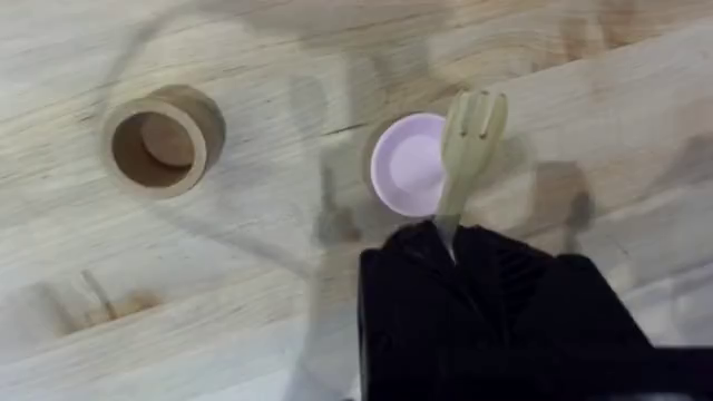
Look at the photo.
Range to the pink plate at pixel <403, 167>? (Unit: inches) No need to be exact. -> Estimated at 12 in.
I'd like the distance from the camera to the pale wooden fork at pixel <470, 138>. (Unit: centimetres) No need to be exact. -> It's 19 cm away.
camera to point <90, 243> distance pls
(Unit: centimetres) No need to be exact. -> Estimated at 30 cm.
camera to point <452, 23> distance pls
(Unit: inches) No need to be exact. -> 12 in.
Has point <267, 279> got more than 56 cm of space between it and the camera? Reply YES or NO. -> NO
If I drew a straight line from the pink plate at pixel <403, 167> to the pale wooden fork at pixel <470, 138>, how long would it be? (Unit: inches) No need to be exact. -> Best guess: 5 in.
